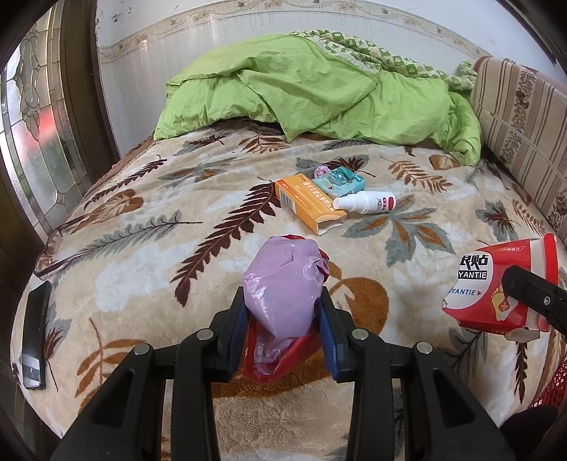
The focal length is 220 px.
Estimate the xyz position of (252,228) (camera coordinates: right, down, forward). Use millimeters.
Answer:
(-36, -10, 259)

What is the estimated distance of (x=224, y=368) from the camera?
0.065 metres

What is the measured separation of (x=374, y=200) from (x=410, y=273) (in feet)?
0.339

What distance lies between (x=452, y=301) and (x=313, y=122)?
500 mm

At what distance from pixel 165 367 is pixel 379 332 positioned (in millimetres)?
156

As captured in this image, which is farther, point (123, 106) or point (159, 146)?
point (123, 106)

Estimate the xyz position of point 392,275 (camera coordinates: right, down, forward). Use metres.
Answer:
(0.112, 0.040, 0.201)

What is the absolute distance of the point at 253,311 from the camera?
96 millimetres

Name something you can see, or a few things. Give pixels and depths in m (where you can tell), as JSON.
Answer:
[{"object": "red mesh basket", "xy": [551, 387]}, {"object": "white spray bottle", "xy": [365, 203], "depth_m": 0.255}, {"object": "black phone", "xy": [34, 326]}, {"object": "teal wrapper", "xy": [340, 181], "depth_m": 0.313}, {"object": "green duvet", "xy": [312, 89], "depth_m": 0.446}, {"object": "striped cushion", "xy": [525, 135]}]

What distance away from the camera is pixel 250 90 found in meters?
0.452

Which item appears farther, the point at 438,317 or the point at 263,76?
the point at 263,76

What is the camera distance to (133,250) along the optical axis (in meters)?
0.228

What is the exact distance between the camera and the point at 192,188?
331 millimetres

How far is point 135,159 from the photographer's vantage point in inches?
19.40

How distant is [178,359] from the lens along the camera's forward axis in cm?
6.1

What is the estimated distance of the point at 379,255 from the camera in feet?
0.733

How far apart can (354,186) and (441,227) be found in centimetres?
14.5
